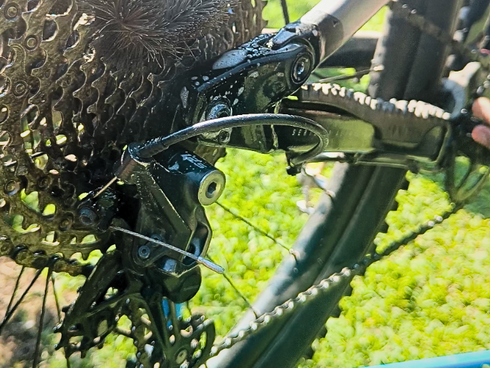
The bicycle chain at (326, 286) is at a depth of 56.8 cm.
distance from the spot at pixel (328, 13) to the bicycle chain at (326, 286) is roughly 17.3 cm
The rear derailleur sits 46.9 cm from the camera.
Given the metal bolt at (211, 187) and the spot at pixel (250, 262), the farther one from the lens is the spot at pixel (250, 262).
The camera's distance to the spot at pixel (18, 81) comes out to 43.9 cm.
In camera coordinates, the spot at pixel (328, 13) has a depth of 51.3 cm.
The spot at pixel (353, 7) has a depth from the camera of 52.3 cm.
